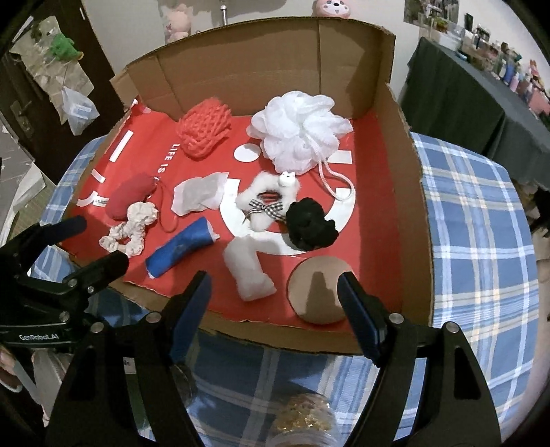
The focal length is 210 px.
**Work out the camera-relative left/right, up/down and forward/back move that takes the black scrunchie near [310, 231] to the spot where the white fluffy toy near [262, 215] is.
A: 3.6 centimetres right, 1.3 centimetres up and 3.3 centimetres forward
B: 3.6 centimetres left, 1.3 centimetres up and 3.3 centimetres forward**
B

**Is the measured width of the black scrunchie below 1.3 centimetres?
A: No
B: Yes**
A

